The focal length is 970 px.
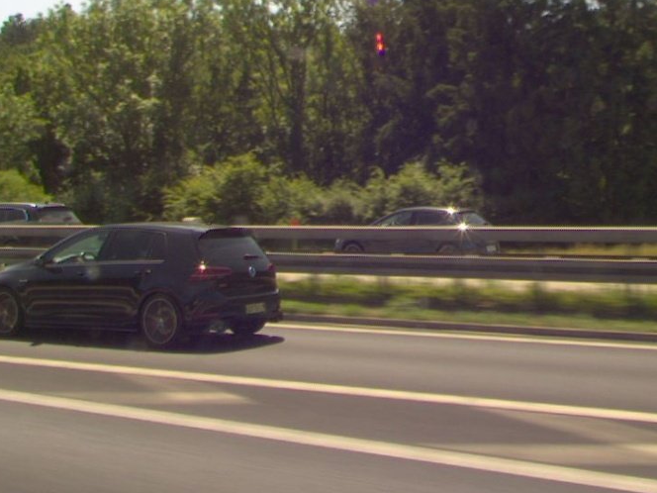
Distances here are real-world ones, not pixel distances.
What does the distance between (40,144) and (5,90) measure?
16.3 feet

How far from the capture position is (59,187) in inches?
2654

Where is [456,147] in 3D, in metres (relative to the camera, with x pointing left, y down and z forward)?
(-7.28, -5.39, 54.32)

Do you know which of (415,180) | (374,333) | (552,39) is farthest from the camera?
(552,39)

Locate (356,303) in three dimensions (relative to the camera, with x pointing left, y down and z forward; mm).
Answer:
(-469, 870, 15567)

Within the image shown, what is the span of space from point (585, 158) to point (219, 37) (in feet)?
96.5

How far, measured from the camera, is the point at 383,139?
205 feet

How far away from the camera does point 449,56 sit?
5841 cm

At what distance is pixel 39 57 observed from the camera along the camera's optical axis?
66.0 meters

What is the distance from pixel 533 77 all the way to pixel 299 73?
2159 cm

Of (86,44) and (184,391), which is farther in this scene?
(86,44)

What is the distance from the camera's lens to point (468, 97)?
174 feet

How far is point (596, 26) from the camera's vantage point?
2115 inches

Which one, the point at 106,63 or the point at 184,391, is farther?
the point at 106,63

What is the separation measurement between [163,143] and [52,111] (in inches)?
311

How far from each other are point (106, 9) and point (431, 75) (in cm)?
2229

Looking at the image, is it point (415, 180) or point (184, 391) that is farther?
point (415, 180)

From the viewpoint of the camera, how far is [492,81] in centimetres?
5936

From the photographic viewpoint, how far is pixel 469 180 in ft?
166

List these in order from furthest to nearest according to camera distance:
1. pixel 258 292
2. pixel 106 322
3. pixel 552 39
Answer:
pixel 552 39, pixel 106 322, pixel 258 292

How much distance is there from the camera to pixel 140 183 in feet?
193

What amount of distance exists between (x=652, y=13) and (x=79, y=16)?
35216 millimetres

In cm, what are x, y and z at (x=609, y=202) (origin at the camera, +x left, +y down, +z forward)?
(-1518, -226, 5146)
